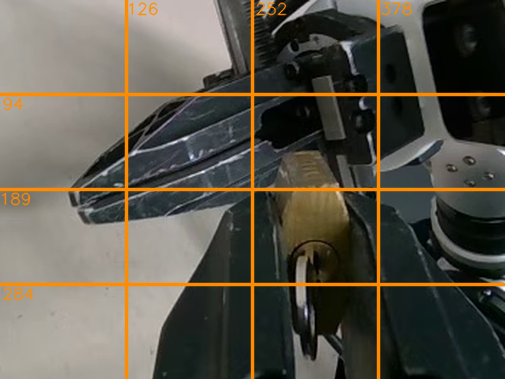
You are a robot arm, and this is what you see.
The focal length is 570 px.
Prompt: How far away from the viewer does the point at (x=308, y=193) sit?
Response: roughly 3.4 inches

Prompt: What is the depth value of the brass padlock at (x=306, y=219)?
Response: roughly 3.4 inches

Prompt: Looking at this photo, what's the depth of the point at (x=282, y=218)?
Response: roughly 3.4 inches

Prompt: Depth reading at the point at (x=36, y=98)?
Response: roughly 8.4 inches

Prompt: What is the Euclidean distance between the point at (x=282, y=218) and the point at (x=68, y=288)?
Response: roughly 5.4 inches

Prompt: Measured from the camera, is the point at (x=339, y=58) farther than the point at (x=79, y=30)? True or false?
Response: false

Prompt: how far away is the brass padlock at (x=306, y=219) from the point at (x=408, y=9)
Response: roughly 3.6 inches

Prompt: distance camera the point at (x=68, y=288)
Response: roughly 7.9 inches

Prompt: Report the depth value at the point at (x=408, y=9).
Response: roughly 6.0 inches

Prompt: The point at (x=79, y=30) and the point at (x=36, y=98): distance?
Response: roughly 2.0 inches

